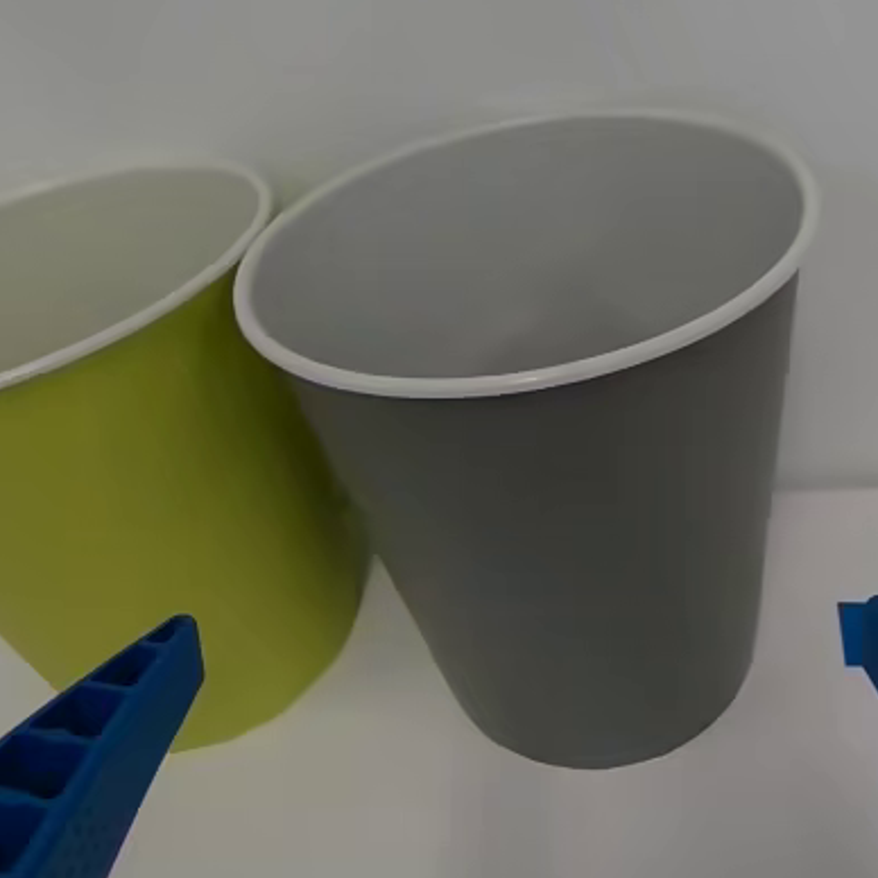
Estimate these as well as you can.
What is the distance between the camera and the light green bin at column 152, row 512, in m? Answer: 0.34 m
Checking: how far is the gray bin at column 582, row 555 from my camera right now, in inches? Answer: 12 in
